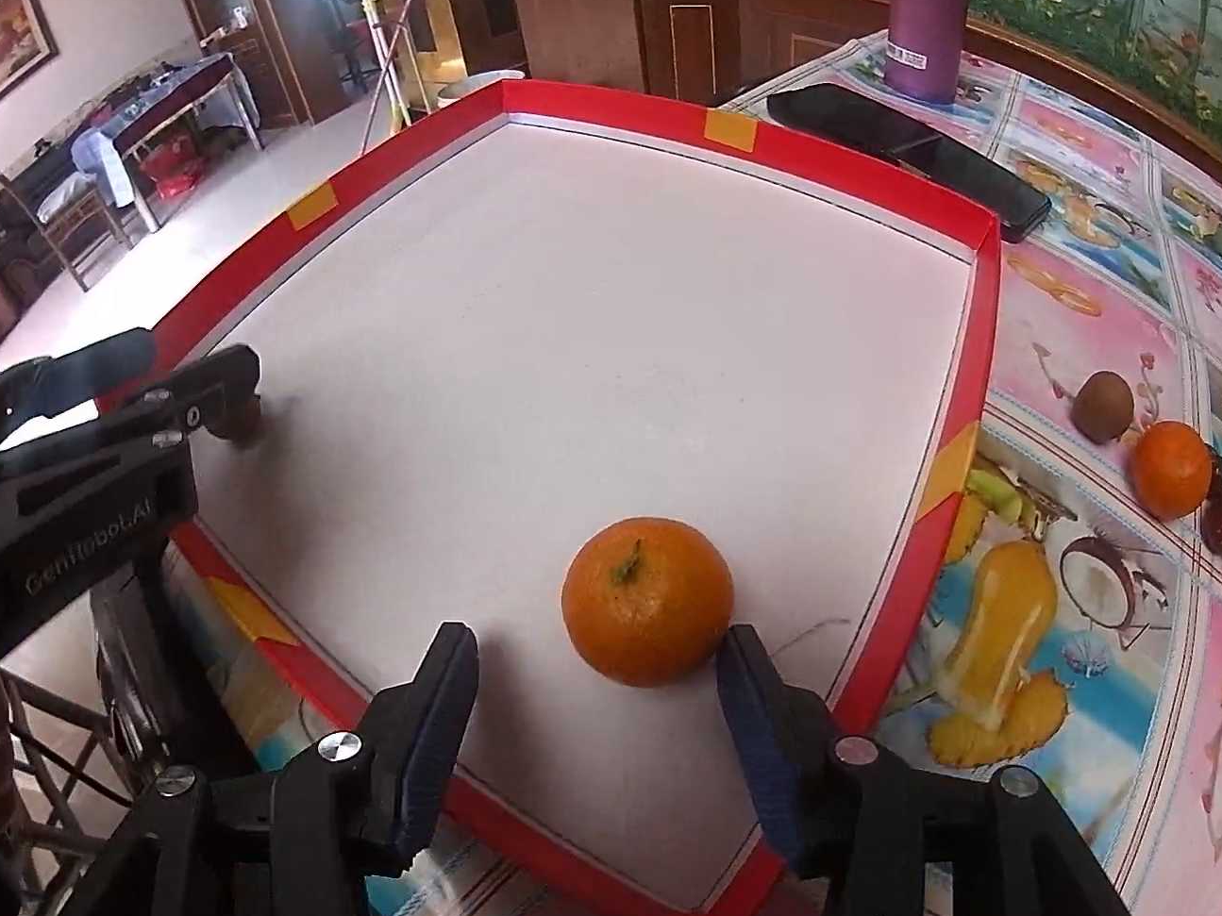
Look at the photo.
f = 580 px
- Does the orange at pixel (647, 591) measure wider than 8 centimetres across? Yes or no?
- No.
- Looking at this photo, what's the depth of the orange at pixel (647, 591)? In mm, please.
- I'd say 105 millimetres.
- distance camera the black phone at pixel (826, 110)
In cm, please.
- About 26.3 centimetres.
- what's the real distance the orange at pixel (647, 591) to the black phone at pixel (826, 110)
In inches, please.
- I'd say 12.3 inches.
